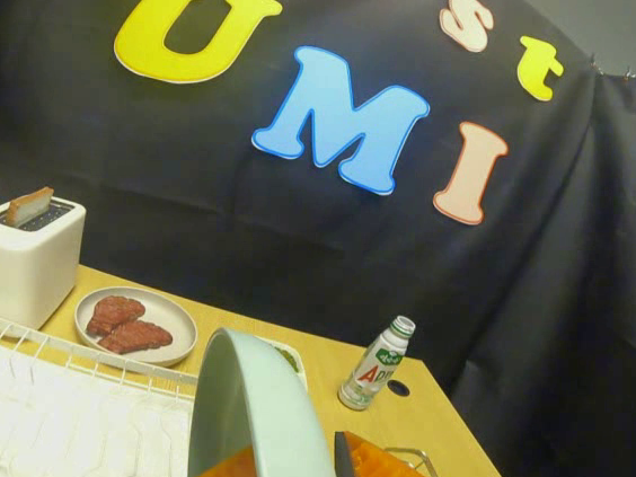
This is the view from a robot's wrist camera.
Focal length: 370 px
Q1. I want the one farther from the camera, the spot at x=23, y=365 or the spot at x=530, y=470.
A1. spot at x=530, y=470

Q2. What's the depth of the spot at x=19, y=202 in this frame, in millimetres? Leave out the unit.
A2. 393

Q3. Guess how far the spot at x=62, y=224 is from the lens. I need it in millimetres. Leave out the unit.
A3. 445

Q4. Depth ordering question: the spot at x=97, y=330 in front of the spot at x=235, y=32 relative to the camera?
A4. yes

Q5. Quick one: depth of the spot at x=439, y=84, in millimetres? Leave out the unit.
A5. 887

